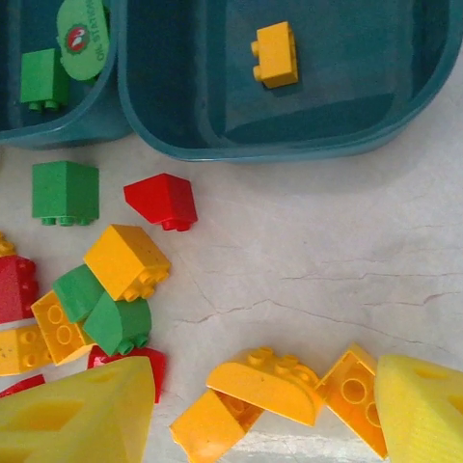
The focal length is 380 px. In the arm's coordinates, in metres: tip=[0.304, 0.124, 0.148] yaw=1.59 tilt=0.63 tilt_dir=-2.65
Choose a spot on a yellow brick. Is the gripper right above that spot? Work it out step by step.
Yellow brick: pixel (276, 53)
Spot straight below the gripper: (335, 311)
Gap right in the picture ≈ -0.026 m
Gap up in the picture ≈ 0.152 m
Picture right, in the arm's axes = (cos(yaw), sin(yaw)) = (cos(1.59), sin(1.59)) = (-0.019, 1.000)
Picture up, in the arm's axes = (-sin(yaw), cos(yaw)) = (-1.000, -0.019)
Move = gap right * picture right + gap up * picture up = -0.026 * (-0.019, 1.000) + 0.152 * (-1.000, -0.019) = (-0.152, -0.029) m
Goal = tip + move = (0.304, 0.124) + (-0.152, -0.029) = (0.152, 0.095) m
Distance to move = sqrt((-0.152)^2 + (-0.029)^2) = 0.155 m
Lined up (within 0.02 m)? 0.155 >= 0.02, so no
